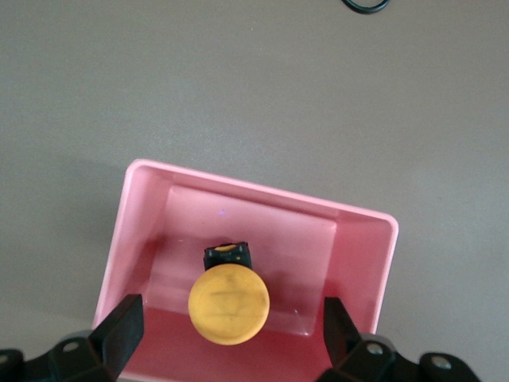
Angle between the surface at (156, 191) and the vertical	4 deg
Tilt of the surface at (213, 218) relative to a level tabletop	1 deg
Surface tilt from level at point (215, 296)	3 deg
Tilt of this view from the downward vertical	4 deg
